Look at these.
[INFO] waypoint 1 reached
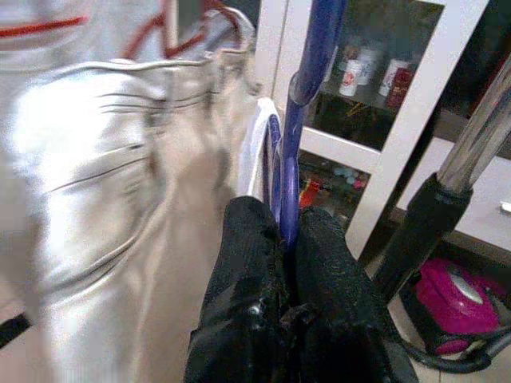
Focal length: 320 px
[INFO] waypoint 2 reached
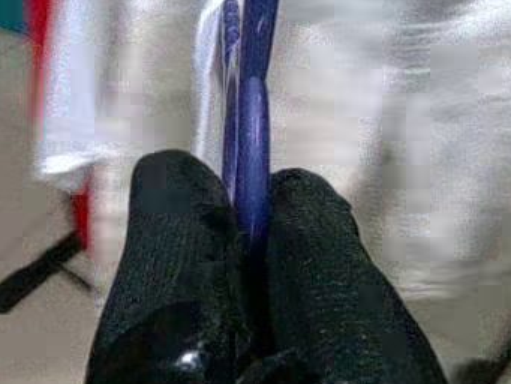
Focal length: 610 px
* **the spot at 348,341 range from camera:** 62 mm.
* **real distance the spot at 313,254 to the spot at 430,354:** 16 mm.
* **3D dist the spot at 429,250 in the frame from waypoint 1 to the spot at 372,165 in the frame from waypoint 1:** 605 mm.
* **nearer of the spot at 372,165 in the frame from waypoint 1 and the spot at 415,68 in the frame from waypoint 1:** The spot at 415,68 in the frame from waypoint 1.
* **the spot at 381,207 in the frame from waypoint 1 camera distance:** 838 mm.
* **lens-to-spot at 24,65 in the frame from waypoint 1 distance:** 315 mm.
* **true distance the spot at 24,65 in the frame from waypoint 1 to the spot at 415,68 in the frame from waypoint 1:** 680 mm.
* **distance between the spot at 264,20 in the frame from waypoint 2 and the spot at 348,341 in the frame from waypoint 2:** 46 mm.
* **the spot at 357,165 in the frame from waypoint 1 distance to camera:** 804 mm.
